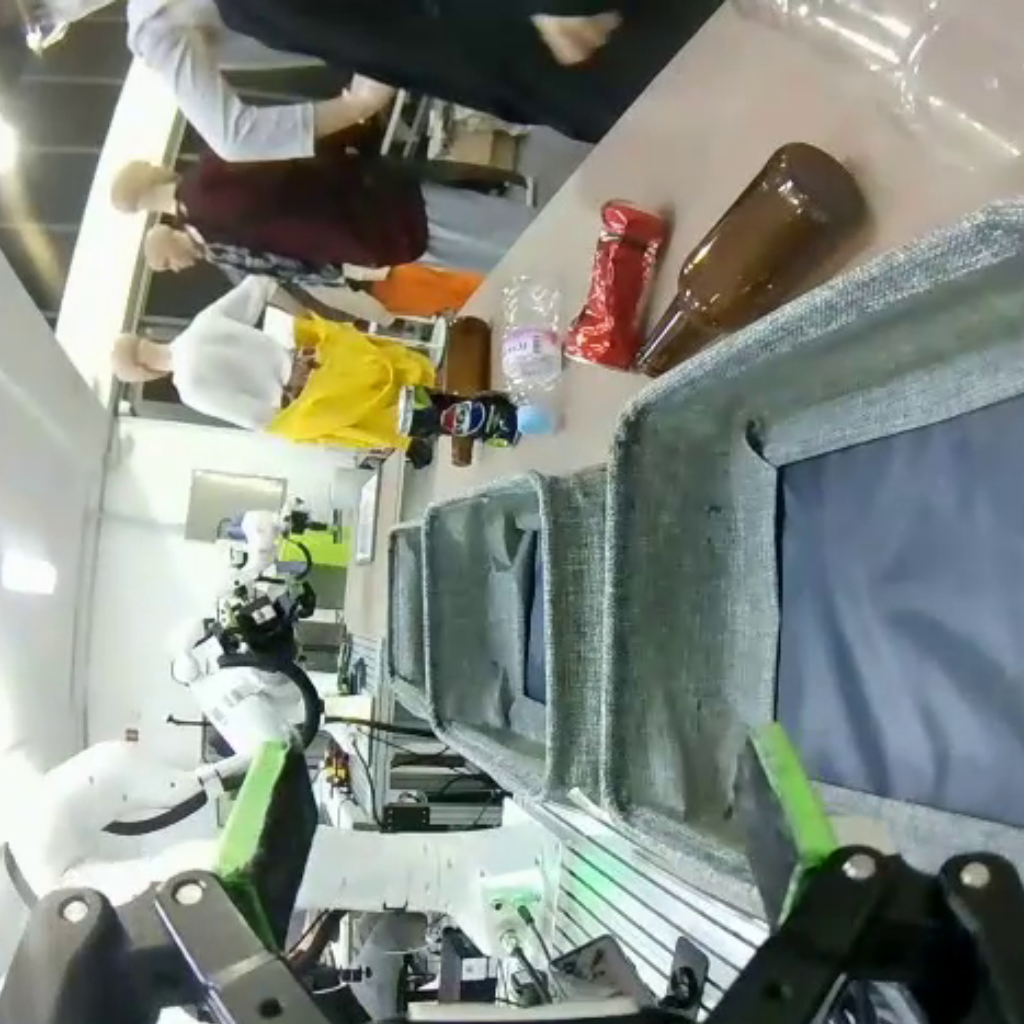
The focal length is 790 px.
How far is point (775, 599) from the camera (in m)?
0.399
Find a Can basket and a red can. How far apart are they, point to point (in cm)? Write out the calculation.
Can basket: pixel (676, 571), depth ≈ 42.5 cm
Red can: pixel (619, 279), depth ≈ 56.0 cm
Gap across the image ≈ 21.1 cm
Depth gap = 56.0 − 42.5 = 13.5 cm
Straight-line distance = √(gap across the image² + depth gap²) = √(21.1² + 13.5²) = 25.0 cm
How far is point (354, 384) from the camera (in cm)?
269.0
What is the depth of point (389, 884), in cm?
95.1
